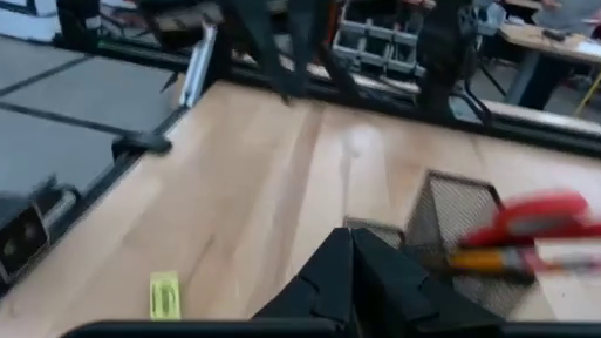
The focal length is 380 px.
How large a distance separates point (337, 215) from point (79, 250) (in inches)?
9.05

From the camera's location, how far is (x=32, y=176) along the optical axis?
154.9cm

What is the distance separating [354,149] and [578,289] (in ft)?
0.934

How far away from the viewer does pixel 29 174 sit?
155.3 centimetres

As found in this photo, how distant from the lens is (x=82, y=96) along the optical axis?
215.1 centimetres

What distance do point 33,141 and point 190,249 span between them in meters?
1.821

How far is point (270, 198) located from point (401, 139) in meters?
0.249

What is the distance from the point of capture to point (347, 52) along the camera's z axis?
2.093 metres

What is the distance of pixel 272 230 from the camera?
0.353m

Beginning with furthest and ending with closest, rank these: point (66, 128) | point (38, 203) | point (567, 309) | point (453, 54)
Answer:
point (66, 128) → point (453, 54) → point (567, 309) → point (38, 203)

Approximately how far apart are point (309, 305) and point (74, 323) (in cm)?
25.6

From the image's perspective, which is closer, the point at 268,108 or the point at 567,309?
the point at 567,309

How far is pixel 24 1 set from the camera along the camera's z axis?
249.0 centimetres

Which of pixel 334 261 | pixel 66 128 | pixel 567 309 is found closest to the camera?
pixel 334 261

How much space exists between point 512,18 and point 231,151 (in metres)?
2.236

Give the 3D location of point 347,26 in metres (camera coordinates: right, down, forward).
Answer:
(0.252, -0.762, 2.037)

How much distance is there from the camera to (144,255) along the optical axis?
12.08 inches

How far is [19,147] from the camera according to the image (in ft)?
5.560

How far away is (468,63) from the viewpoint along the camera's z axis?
56.9cm

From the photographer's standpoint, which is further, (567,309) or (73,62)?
(73,62)

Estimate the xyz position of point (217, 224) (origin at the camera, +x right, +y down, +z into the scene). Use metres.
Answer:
(-0.076, 0.051, 0.348)

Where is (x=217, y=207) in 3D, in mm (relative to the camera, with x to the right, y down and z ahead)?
(-80, 37, 368)

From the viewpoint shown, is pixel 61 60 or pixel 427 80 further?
pixel 61 60
